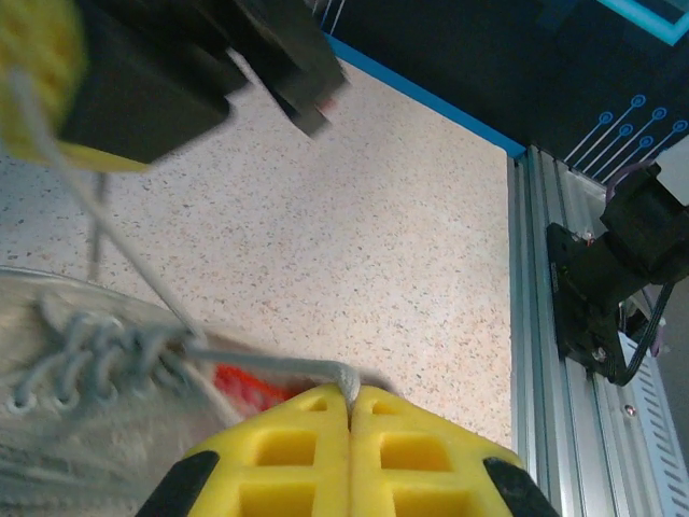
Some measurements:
* **the aluminium frame rail along-axis offset from the fingertips:** 6 in
* **camera depth of the sneaker:** 8 in
* **gripper lateral delta to the sneaker:** left by 5 in
* **the aluminium frame rail lateral displacement from the gripper axis:** right by 8 in
* **the aluminium frame rail vertical alignment error from the gripper's centerline, hand camera:** down by 8 in
